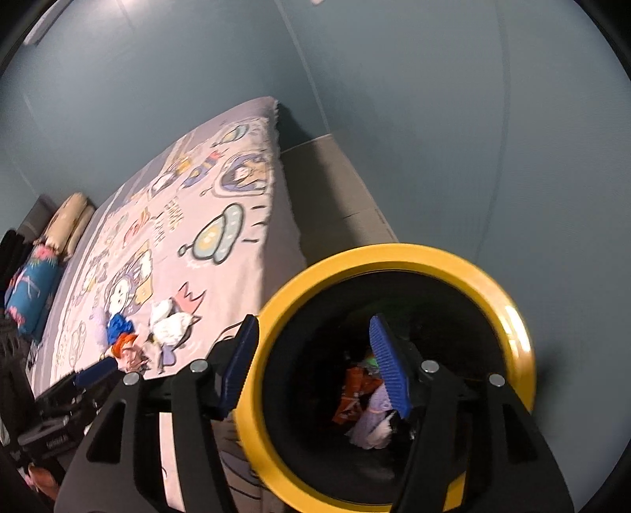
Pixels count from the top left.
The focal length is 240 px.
From the camera's viewpoint, the farther of the spot at pixel (313, 167) and the teal wall at (434, 118) is the spot at pixel (313, 167).
The distance between the lens and the spot at pixel (396, 158) is 55.4cm.
The segment joining the spot at pixel (396, 158) and the teal wall at (434, 118) has a length of 25.6cm.
The distance separating the spot at pixel (399, 399) and the spot at pixel (320, 171) is roughly 138.0cm.
